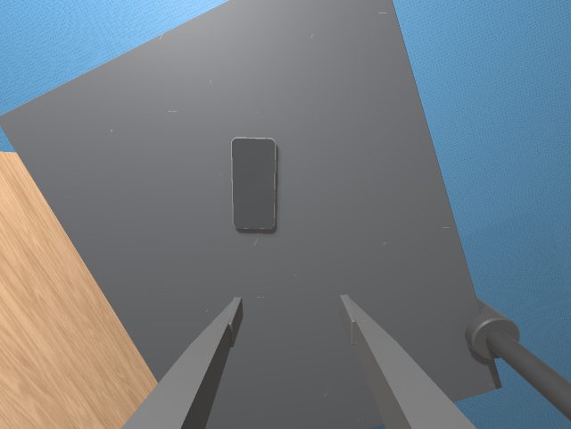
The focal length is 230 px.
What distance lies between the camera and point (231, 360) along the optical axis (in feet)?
1.580

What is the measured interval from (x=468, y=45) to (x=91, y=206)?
147.8 centimetres

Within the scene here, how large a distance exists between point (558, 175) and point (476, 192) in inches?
15.14

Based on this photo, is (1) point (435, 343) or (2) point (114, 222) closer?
(2) point (114, 222)

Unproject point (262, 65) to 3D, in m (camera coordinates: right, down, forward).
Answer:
(-0.037, -0.238, 0.373)

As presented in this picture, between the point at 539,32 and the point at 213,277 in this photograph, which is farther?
the point at 539,32

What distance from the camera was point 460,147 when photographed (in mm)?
1093

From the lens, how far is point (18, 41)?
40.54 inches

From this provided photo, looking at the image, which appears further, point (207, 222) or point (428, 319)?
point (428, 319)

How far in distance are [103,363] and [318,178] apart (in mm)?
658

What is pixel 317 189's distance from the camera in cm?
41.1

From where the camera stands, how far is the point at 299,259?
437 mm

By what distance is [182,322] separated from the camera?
46.6 cm

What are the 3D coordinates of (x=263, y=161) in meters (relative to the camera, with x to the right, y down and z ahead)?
(-0.037, -0.090, 0.394)

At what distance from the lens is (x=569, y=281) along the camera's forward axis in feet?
3.990

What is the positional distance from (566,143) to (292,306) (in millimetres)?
1527

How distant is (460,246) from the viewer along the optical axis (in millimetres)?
428
